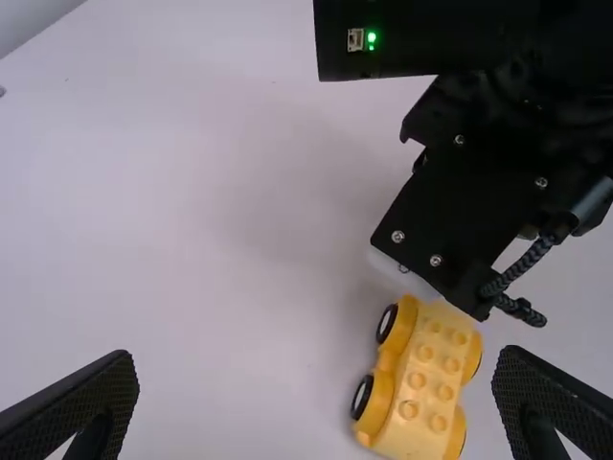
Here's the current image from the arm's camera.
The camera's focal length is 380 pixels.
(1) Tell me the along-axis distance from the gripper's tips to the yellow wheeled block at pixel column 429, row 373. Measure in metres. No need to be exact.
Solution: Roughly 0.08 m.
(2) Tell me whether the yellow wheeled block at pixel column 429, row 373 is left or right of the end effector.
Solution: Right.
